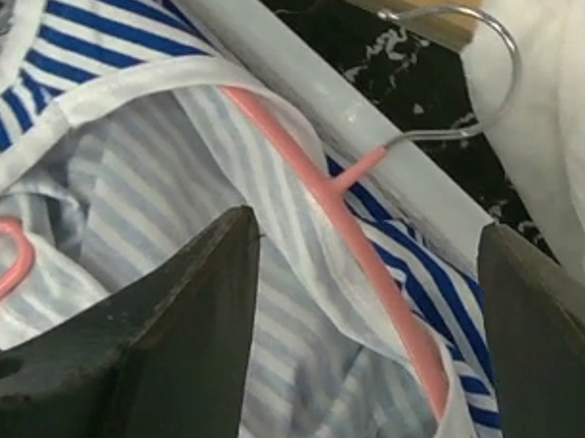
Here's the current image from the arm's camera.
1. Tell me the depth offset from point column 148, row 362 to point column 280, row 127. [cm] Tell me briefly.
16.1 centimeters farther.
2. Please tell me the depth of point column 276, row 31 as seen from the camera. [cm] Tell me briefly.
Approximately 25.6 centimeters.
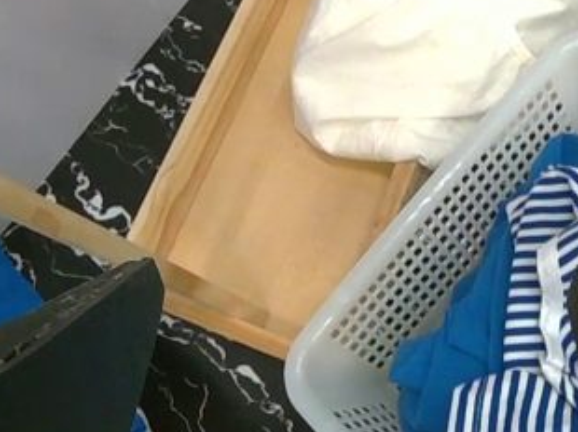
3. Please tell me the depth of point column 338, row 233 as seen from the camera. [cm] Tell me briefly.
Approximately 64.0 centimeters.
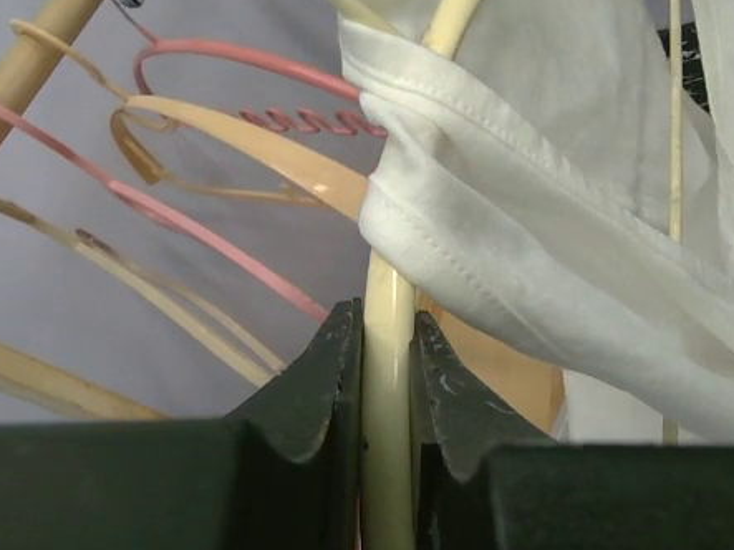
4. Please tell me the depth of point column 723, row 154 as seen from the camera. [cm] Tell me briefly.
Approximately 25.2 centimeters.
